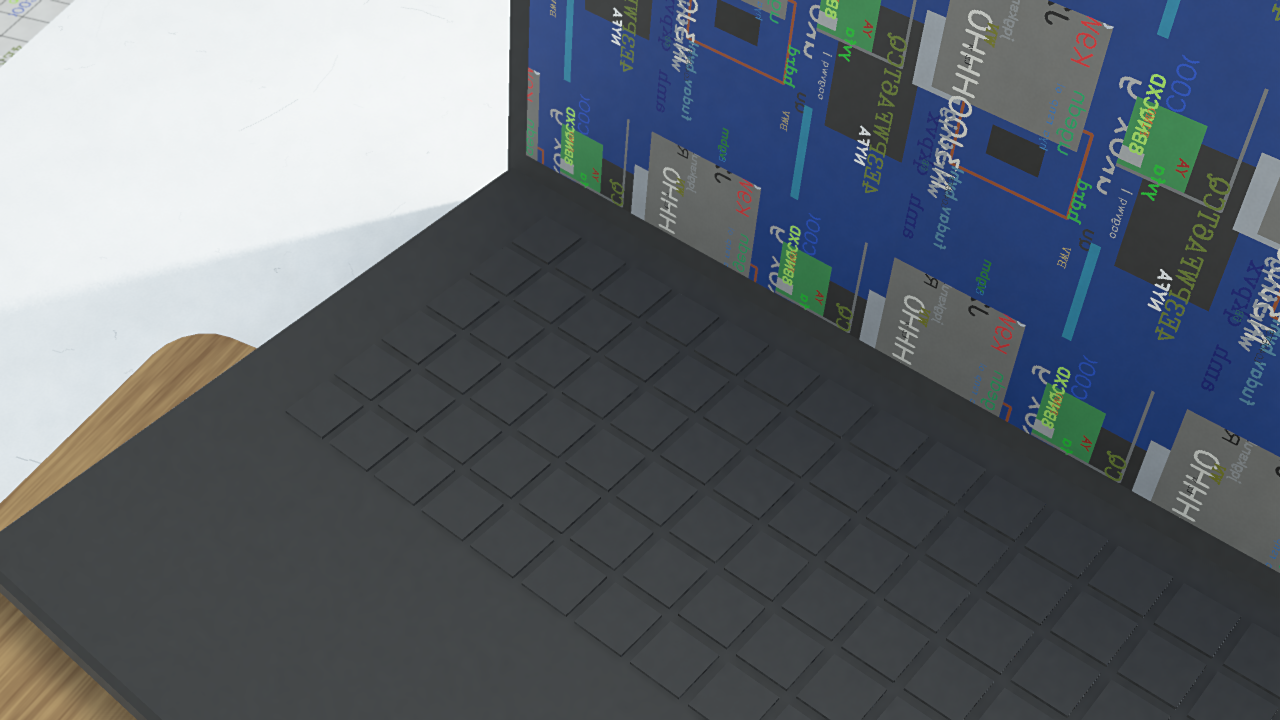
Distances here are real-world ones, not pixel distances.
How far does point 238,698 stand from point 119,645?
3.7 cm

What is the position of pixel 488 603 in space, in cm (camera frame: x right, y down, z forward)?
(-4.0, 6.4, 41.0)

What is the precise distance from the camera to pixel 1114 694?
0.387 metres

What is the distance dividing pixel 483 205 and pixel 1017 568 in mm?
213

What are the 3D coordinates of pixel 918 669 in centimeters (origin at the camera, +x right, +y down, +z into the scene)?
(7.0, 7.8, 39.4)

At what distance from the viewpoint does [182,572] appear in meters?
0.419

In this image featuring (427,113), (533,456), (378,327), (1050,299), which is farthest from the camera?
(427,113)

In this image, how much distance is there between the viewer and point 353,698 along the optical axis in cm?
39.1

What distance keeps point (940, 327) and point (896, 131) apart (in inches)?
2.30

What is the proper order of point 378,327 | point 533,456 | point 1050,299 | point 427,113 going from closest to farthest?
point 1050,299
point 533,456
point 378,327
point 427,113

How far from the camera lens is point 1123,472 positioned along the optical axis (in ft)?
1.379

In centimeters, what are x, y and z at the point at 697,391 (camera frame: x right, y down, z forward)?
(1.7, 0.9, 45.9)

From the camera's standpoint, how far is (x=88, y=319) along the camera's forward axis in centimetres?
50.5

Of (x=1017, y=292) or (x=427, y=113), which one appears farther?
(x=427, y=113)

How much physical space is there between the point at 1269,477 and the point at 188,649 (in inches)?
10.87

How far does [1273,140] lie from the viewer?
34.8cm

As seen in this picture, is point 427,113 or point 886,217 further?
point 427,113

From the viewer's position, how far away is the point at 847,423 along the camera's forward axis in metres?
0.450

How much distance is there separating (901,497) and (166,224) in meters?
0.270

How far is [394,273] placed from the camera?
49.8 centimetres

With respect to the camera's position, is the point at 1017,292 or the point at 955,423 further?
the point at 955,423

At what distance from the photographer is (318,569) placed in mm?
419

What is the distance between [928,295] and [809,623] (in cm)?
9.9
